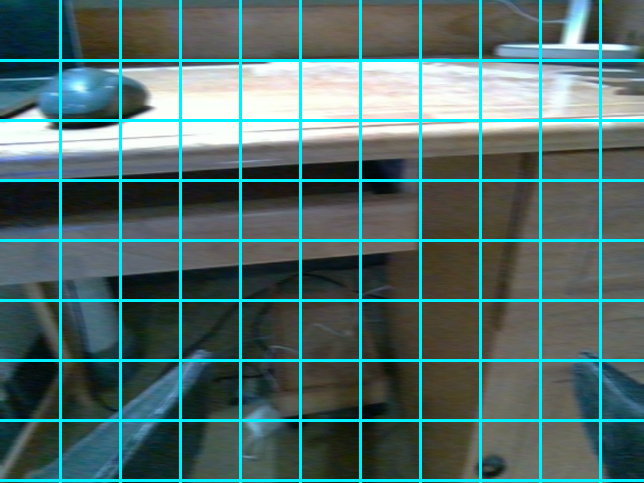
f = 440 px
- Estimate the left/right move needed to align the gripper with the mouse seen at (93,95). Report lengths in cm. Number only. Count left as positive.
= 20.3
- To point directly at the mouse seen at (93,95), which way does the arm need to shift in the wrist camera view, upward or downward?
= up
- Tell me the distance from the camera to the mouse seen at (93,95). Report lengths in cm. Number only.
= 32.4
